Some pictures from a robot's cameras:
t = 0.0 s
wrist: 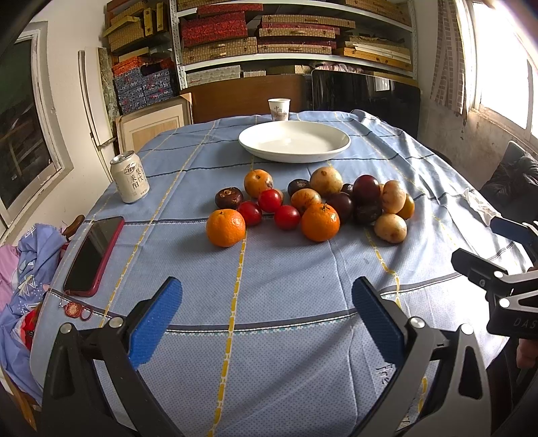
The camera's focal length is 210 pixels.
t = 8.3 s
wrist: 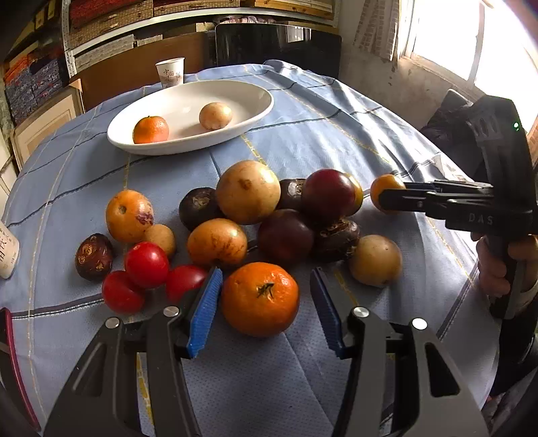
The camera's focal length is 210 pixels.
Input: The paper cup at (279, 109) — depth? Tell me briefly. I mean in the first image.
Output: Relative to the camera, the paper cup at (279, 109) sits at a depth of 0.593 m.
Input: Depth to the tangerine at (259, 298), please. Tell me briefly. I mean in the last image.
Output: The camera sees the tangerine at (259, 298) at a depth of 0.095 m.
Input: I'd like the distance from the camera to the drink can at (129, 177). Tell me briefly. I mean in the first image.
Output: The drink can at (129, 177) appears at a camera distance of 0.310 m.
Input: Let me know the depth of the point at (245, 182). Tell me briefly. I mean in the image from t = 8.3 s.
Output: In camera coordinates, the point at (245, 182) has a depth of 0.130 m.
